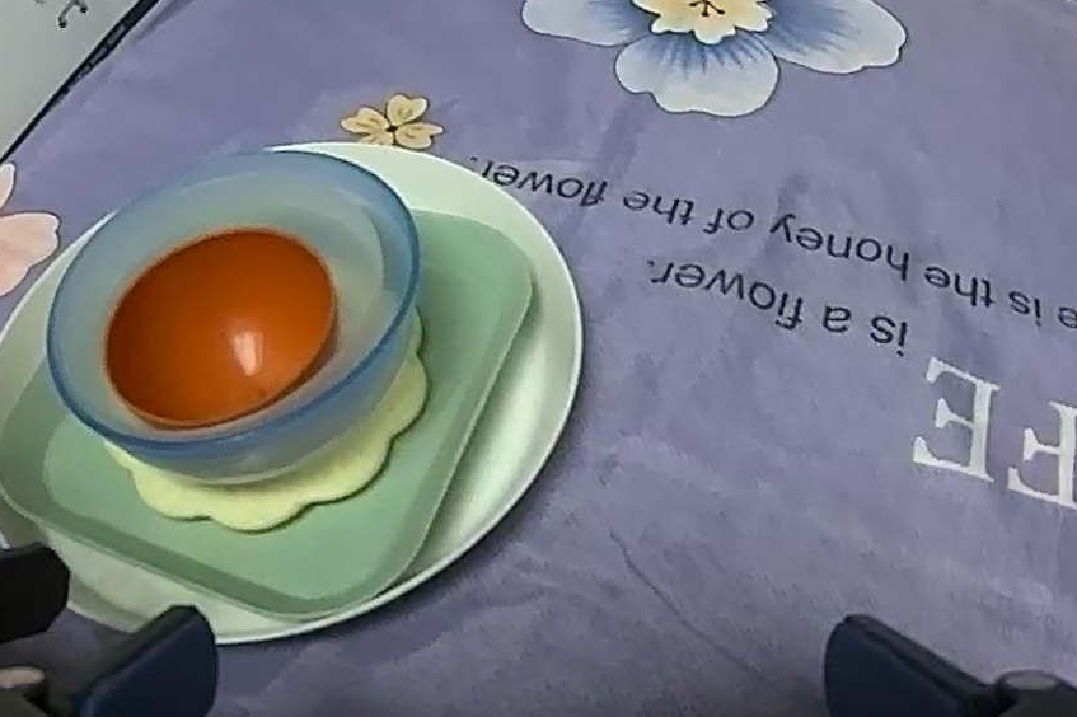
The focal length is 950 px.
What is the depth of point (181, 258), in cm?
25.1
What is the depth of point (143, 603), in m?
0.235
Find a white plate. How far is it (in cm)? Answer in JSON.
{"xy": [528, 411], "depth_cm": 25.4}
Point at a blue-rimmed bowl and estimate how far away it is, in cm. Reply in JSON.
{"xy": [315, 198], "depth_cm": 25.4}
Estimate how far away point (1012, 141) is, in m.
0.340
